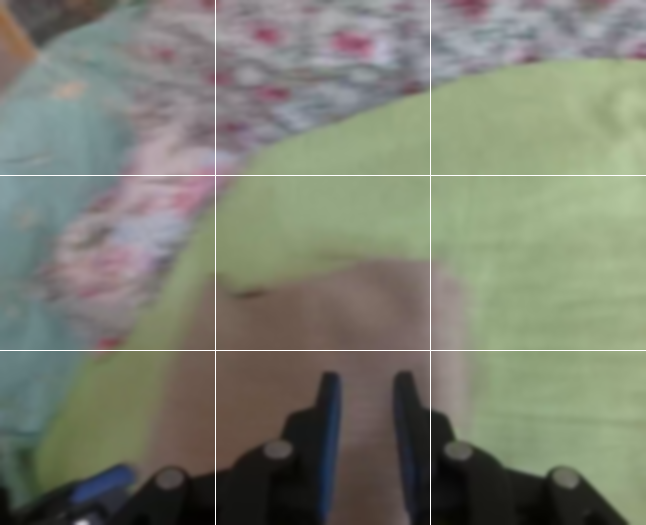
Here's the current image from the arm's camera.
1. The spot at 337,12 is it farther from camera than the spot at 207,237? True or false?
false
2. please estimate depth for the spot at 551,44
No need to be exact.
~27 cm
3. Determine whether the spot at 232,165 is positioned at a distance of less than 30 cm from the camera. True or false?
false
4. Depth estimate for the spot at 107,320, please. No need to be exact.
~52 cm
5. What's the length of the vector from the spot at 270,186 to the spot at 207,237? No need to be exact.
~12 cm
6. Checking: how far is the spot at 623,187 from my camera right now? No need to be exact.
~18 cm
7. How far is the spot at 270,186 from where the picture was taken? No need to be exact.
~45 cm
